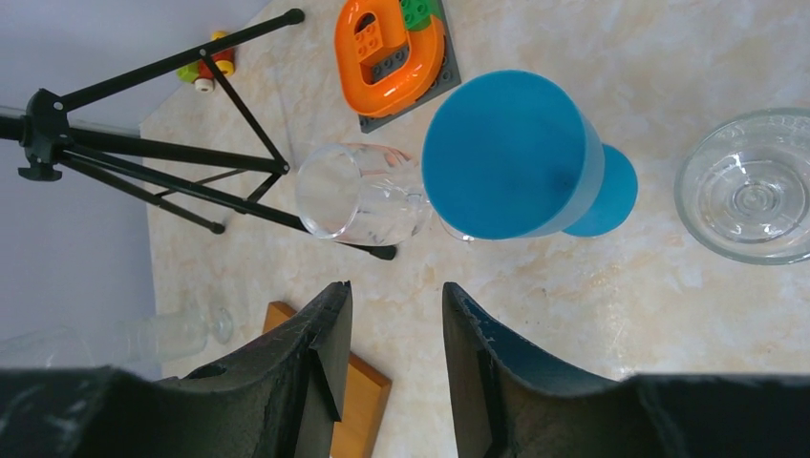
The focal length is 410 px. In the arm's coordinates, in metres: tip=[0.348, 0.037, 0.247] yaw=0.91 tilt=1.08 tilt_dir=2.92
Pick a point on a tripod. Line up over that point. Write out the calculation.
Tripod: pixel (60, 145)
Spot straight below the gripper: (577, 272)
Error right in the picture: about -0.330 m
Error up in the picture: about 0.100 m
Picture right, in the arm's axes = (cos(yaw), sin(yaw)) = (cos(0.91), sin(0.91)) = (0.614, 0.790)
Picture up, in the arm's axes = (-sin(yaw), cos(yaw)) = (-0.790, 0.614)
Move = error right * picture right + error up * picture up = -0.330 * (0.614, 0.790) + 0.100 * (-0.790, 0.614) = (-0.282, -0.199) m
Target = tip + move = (0.348, 0.037) + (-0.282, -0.199) = (0.066, -0.162) m
Distance to move = sqrt((-0.282)^2 + (-0.199)^2) = 0.345 m
Lined up already (within 0.02 m)? 0.345 >= 0.02, so no
